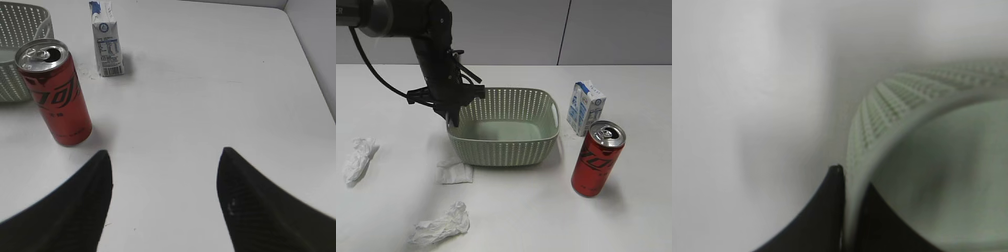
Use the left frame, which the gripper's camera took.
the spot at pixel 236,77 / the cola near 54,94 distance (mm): 316
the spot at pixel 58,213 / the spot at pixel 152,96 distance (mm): 368
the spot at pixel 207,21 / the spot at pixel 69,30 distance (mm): 298
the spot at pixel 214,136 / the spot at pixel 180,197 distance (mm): 110
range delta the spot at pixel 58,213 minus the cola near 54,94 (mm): -214
